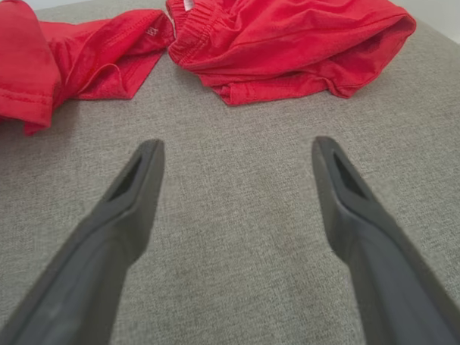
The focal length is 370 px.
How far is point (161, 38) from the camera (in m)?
0.29
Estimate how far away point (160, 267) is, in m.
0.17
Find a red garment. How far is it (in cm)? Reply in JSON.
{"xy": [289, 32], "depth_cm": 23.6}
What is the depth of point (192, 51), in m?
0.24
